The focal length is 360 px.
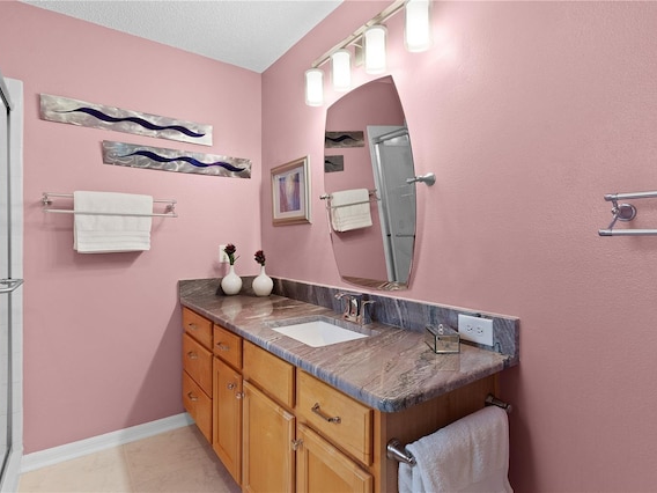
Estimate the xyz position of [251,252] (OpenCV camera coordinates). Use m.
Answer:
(-0.56, 0.05, 2.69)

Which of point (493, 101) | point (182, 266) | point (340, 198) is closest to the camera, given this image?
point (493, 101)

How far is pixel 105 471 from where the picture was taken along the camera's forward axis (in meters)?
1.97

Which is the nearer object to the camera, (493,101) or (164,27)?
(493,101)

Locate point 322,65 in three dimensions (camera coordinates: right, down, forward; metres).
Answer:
(-0.03, -1.02, 2.06)

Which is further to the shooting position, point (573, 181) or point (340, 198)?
point (340, 198)

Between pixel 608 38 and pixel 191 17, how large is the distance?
6.63 feet

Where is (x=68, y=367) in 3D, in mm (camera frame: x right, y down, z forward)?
(-1451, 678, 2108)

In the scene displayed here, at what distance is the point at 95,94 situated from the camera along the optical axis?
85.1 inches

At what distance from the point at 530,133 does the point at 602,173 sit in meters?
0.25

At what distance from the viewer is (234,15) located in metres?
2.04

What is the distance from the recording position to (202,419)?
6.63 ft

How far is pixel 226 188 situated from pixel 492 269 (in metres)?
1.91

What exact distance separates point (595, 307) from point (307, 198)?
1.58 m

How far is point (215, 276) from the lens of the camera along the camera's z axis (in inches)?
100

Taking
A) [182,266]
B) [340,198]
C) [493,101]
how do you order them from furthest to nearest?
[182,266] → [340,198] → [493,101]

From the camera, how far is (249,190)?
2.67 metres

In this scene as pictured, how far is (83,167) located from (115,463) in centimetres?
165

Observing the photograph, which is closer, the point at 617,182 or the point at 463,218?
the point at 617,182

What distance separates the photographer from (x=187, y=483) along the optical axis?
1.86 m

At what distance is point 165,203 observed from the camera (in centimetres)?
235

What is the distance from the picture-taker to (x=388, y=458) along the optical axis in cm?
93

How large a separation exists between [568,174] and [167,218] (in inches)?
85.3
